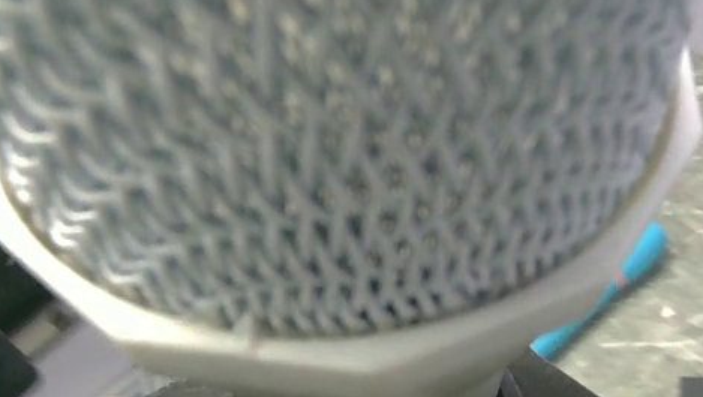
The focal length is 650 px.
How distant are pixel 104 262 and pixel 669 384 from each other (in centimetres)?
59.1

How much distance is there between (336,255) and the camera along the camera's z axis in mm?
56

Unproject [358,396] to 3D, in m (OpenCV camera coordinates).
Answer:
(0.001, 0.019, 0.062)

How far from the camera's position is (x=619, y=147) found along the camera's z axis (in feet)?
0.191

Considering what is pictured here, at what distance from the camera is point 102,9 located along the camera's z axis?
4.7 centimetres

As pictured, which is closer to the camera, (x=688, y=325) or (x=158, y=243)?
(x=158, y=243)

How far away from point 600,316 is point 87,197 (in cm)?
62.7

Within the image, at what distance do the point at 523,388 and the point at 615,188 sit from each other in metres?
0.038

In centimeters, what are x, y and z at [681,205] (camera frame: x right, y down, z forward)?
(34.3, 0.7, 64.4)

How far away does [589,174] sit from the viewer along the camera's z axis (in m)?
0.059

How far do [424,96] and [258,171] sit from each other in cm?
1.4

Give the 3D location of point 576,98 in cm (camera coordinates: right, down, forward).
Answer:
(1.9, -0.8, 5.3)

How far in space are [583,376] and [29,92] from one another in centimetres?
60.9

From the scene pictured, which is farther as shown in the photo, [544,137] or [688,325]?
[688,325]

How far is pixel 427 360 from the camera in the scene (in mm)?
60

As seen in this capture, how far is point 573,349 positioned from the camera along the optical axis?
1.980 feet

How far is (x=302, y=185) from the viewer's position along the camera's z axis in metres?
0.052

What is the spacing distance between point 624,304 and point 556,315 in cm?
60.4

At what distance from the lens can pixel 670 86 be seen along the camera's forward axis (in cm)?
5.8

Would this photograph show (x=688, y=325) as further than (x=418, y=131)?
Yes

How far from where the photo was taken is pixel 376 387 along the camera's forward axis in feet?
0.199
